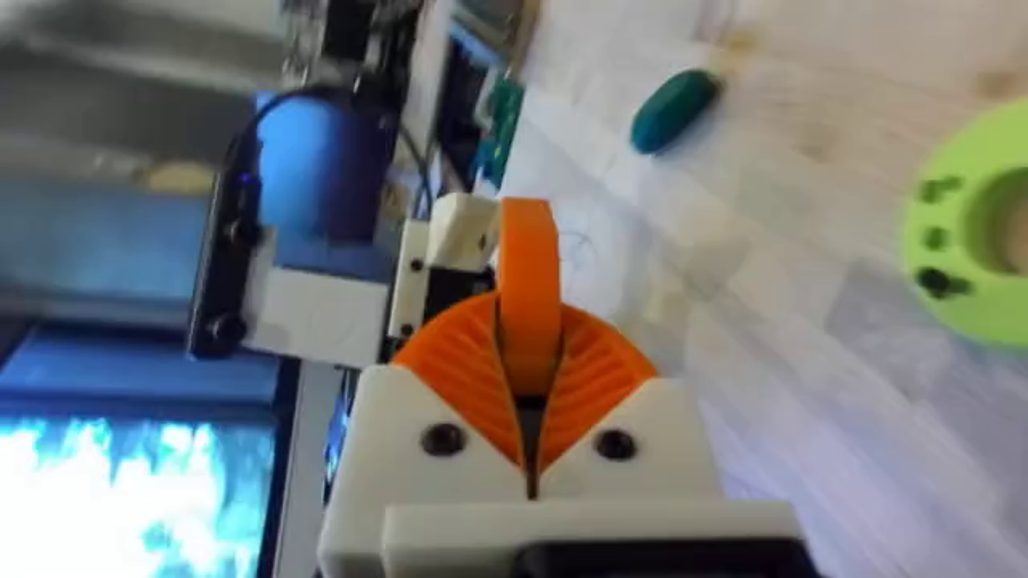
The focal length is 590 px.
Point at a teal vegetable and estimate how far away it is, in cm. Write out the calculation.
Pixel: (675, 109)
Edges: (634, 149), (712, 72)
Span in the image = sqrt((712 - 634)**2 + (149 - 72)**2) = 110 px
Physical span ~ 8.3 cm
Depth = focal length * physical span / span in the image = 590 * 8.3 / 110 = 44.5 cm
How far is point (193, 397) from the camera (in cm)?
307.2
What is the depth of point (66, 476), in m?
2.716
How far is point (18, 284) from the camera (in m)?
3.106
